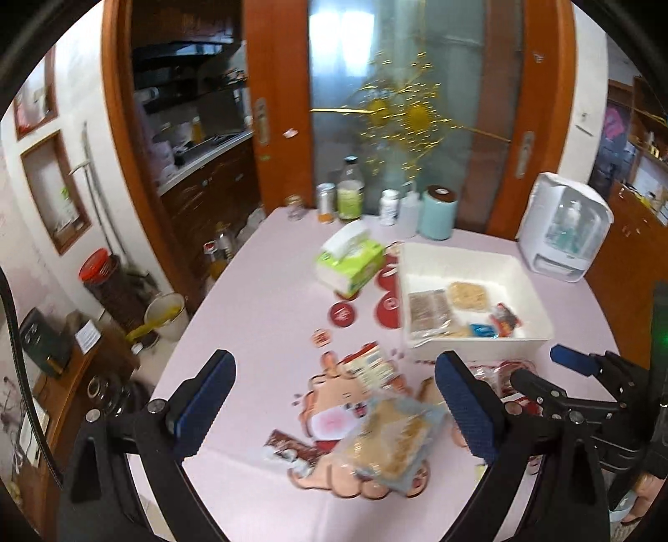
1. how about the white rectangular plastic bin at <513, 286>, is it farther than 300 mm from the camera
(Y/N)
Y
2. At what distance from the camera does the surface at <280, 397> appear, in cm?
37.8
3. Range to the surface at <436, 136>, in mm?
591
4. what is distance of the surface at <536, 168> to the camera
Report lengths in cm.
53.4
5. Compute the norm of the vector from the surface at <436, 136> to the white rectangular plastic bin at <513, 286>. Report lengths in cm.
44.9
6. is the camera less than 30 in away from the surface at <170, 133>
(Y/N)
N
